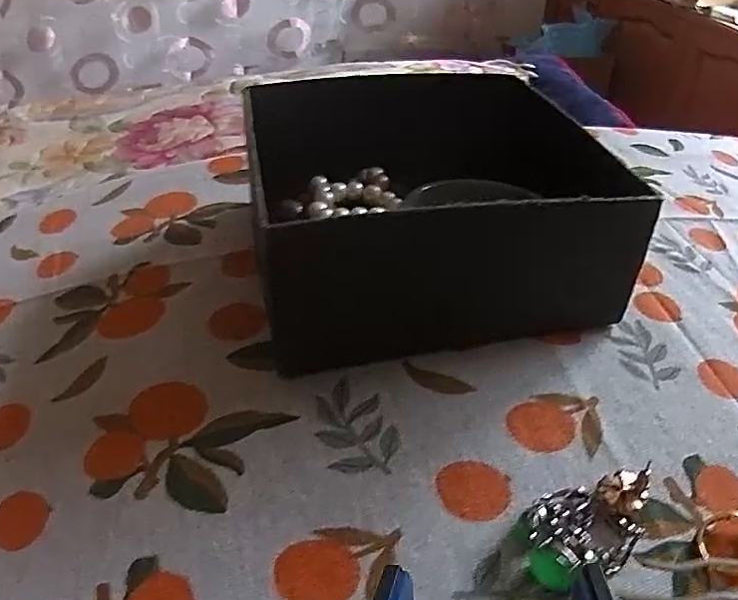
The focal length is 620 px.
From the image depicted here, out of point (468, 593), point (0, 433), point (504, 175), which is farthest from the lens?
point (504, 175)

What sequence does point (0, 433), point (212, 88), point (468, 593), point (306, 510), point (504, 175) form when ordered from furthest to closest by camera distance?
point (212, 88)
point (504, 175)
point (0, 433)
point (306, 510)
point (468, 593)

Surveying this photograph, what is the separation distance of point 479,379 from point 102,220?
20.4 centimetres

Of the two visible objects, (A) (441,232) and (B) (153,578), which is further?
(A) (441,232)

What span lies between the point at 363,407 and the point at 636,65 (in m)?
1.908

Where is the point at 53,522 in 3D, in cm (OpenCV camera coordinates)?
(-9.6, 5.8, 15.5)

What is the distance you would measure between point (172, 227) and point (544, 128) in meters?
0.171

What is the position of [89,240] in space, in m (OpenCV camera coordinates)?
(-0.134, -0.034, 0.273)

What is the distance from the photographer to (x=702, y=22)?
1428 millimetres

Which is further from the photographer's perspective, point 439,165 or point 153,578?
point 439,165

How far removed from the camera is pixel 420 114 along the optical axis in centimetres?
27.8

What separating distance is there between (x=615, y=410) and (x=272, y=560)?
117 mm

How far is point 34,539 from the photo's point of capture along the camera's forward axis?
0.150 metres

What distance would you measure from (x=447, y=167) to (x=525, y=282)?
0.113 m

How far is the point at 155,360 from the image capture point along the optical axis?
20.6 centimetres

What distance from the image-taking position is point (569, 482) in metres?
0.163

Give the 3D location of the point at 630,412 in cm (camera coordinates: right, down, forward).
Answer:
(8.5, 3.5, 18.4)

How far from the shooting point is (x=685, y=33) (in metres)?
1.500

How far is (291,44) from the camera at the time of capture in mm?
1990

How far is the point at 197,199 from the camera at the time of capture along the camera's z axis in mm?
296

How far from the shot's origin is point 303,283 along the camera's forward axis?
174 mm

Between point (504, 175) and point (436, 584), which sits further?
point (504, 175)

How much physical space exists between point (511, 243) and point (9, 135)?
124.7 centimetres
